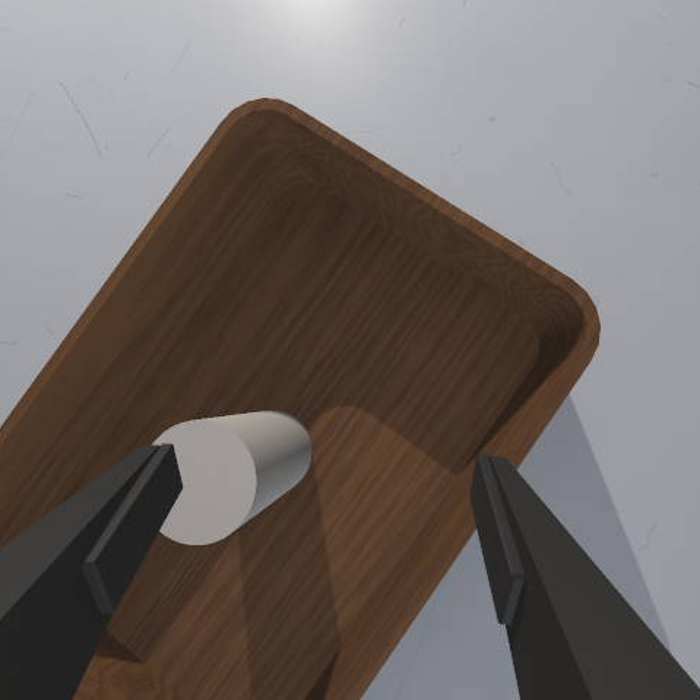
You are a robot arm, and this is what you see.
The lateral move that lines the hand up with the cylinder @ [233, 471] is 30 millimetres to the left.
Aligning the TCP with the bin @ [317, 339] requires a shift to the left.
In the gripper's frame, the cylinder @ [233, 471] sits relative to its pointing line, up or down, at 20 millimetres down.
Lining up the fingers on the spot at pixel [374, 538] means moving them 9 millimetres to the right and 83 millimetres down.
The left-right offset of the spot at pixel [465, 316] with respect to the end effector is 46 millimetres to the right.
